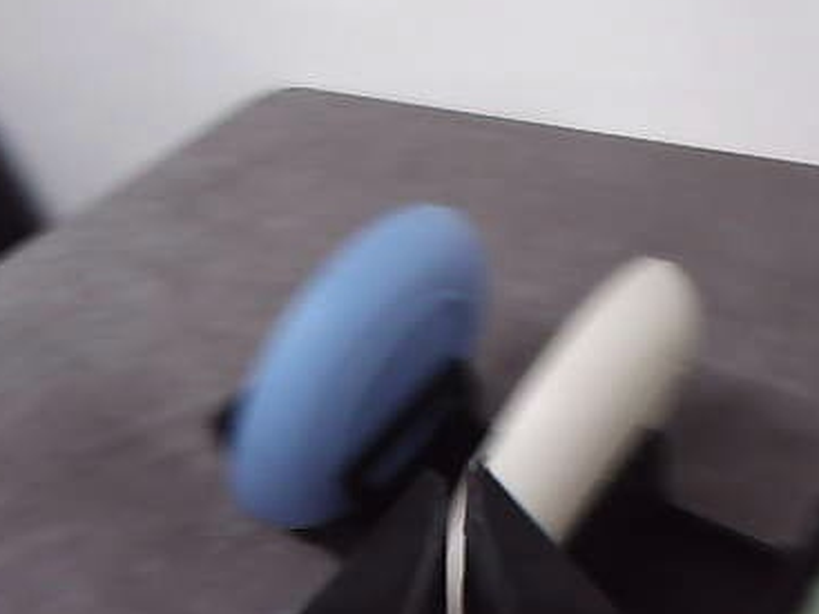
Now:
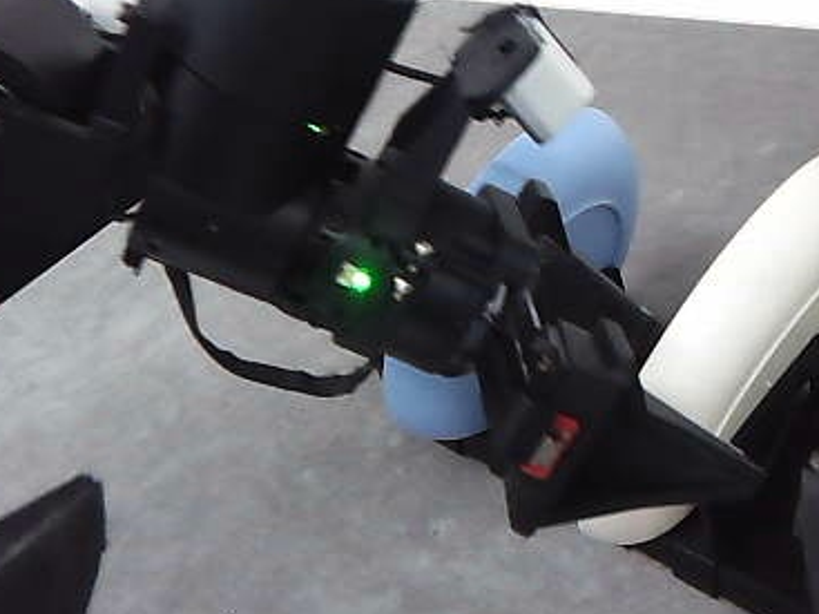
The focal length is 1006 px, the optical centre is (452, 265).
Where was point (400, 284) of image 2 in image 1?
moved
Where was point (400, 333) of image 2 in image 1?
moved
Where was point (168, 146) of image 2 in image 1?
moved
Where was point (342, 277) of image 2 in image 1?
moved
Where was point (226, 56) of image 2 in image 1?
moved
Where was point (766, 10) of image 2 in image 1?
[611, 120]
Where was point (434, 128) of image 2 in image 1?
moved
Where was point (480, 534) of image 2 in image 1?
out of view
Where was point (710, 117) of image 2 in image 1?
[559, 217]
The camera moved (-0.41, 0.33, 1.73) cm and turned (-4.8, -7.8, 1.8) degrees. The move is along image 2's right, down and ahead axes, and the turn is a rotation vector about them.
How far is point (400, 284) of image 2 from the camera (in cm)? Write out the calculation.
In image 1: it moved, so can't triangulate
Depth: about 30.6 cm
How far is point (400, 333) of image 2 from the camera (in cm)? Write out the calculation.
In image 1: it moved, so can't triangulate
Depth: about 31.5 cm
